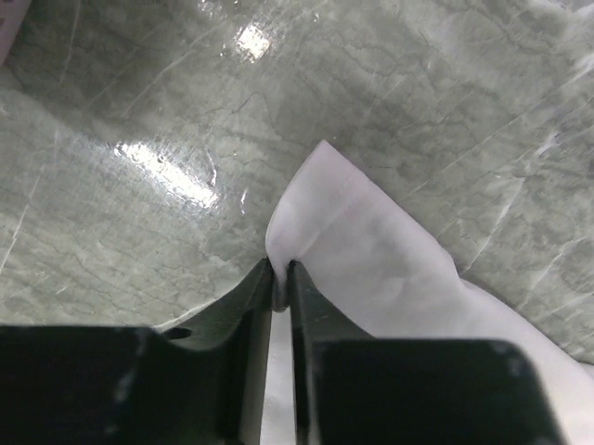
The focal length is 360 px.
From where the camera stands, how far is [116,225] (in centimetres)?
14.7

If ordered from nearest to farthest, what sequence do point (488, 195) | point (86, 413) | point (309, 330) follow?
point (86, 413) < point (309, 330) < point (488, 195)

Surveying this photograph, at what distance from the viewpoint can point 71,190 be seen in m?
0.142

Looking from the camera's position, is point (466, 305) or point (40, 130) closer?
point (40, 130)

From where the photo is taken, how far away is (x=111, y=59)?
0.125m

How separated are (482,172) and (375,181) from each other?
0.042 metres

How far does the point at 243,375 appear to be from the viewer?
74mm

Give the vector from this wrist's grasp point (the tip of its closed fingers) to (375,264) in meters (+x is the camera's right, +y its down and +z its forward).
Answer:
(0.039, -0.001, 0.001)

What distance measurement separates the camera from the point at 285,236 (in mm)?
147

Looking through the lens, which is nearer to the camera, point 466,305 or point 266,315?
point 266,315

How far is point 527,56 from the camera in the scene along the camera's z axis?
12.5 cm

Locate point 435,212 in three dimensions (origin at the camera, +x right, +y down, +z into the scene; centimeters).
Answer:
(5.6, -0.5, 14.6)

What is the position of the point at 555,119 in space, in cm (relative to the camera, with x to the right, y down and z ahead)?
(9.6, -3.9, 13.3)

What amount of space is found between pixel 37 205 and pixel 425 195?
0.155 meters

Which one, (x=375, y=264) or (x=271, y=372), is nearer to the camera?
(x=375, y=264)

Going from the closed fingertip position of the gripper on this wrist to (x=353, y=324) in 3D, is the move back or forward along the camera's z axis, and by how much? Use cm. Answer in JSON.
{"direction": "back", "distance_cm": 6.5}

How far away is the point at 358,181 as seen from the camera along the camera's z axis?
139mm

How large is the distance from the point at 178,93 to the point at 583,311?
0.197 m

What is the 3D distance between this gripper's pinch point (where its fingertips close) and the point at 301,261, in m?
0.009

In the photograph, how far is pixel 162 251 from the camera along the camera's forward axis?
0.152 metres

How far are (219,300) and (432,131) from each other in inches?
3.83

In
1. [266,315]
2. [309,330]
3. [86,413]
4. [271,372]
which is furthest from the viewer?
[271,372]

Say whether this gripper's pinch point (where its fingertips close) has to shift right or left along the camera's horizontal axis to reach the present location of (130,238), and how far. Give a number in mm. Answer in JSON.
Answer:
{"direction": "left", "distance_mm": 62}

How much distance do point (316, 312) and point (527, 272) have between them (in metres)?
0.116

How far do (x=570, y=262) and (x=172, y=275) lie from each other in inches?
6.76

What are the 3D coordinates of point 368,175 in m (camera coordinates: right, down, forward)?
(0.028, -0.019, 0.140)

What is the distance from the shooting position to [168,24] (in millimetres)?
121
